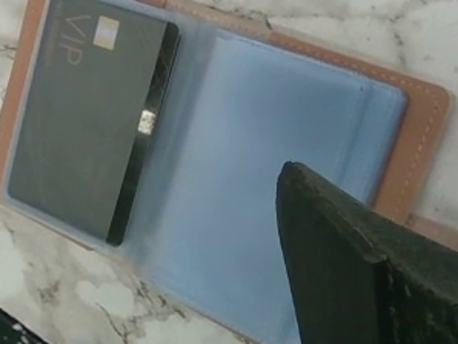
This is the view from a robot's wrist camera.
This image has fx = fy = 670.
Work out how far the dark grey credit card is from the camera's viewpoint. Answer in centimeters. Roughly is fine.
24
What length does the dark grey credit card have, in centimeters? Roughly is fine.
9
